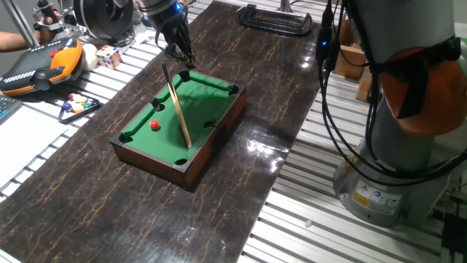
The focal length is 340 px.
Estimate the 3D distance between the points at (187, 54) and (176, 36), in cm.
5.4
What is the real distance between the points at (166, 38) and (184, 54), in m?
0.065
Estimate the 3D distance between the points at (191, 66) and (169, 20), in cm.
14.1
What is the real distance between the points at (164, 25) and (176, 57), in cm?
7.7
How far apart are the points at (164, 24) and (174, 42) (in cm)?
4.7
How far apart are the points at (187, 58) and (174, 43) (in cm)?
6.9
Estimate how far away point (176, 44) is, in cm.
76.3
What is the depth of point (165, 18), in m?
0.708
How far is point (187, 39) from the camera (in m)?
0.797
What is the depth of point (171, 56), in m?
0.763
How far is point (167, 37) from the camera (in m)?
0.743
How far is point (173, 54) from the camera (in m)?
0.746
